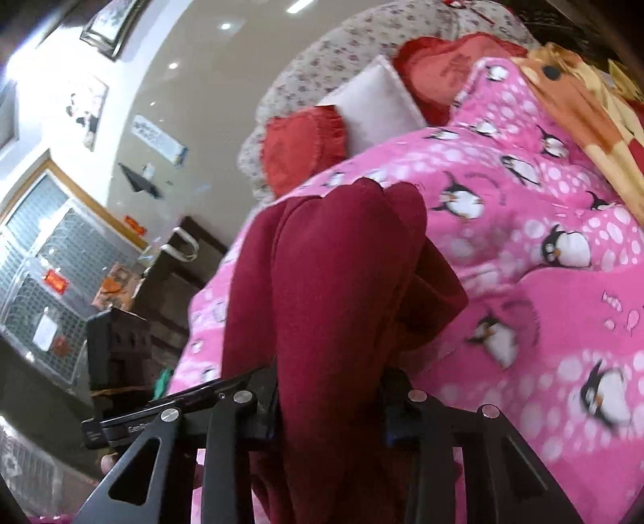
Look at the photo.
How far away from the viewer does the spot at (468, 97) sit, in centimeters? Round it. Approximately 27 centimeters
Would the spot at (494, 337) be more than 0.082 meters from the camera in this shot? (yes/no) Yes
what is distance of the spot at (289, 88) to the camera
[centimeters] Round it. Approximately 70 centimeters
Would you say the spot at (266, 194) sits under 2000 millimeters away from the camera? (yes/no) Yes
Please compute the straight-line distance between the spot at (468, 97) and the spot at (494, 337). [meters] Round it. Approximately 0.39 meters
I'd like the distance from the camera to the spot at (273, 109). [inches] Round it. Approximately 31 inches
